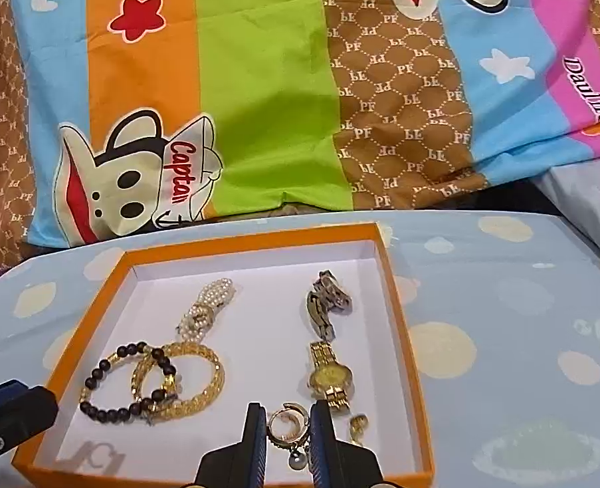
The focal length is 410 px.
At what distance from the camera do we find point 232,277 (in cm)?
32.0

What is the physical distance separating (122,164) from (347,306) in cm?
31.2

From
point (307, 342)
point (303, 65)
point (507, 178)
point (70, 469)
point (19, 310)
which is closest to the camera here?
point (70, 469)

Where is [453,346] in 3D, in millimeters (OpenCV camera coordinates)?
(93, 59, 229)

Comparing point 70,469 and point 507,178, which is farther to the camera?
point 507,178

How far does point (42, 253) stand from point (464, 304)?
1.600 feet

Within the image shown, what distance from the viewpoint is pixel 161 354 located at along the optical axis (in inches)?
9.32

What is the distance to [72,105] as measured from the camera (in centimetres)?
40.7

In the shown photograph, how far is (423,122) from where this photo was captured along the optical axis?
0.40 meters

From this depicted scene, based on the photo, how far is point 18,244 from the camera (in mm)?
444

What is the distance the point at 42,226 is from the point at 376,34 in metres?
0.46

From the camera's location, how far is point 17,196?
0.46 m

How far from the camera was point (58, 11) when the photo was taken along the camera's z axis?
0.39m

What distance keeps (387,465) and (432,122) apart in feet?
1.07

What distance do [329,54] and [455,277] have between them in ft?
0.94

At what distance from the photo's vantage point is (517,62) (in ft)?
1.31

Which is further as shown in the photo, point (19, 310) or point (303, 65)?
point (303, 65)

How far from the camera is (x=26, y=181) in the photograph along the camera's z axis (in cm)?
46.7

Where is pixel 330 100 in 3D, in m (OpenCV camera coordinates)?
(0.033, -0.155, 0.424)

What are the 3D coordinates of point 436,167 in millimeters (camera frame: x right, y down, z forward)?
(138, -81, 399)

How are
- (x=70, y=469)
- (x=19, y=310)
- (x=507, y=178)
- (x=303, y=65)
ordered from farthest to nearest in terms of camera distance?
(x=303, y=65) → (x=507, y=178) → (x=19, y=310) → (x=70, y=469)

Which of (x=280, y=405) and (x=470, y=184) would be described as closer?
(x=280, y=405)

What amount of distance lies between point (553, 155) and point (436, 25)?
0.20m
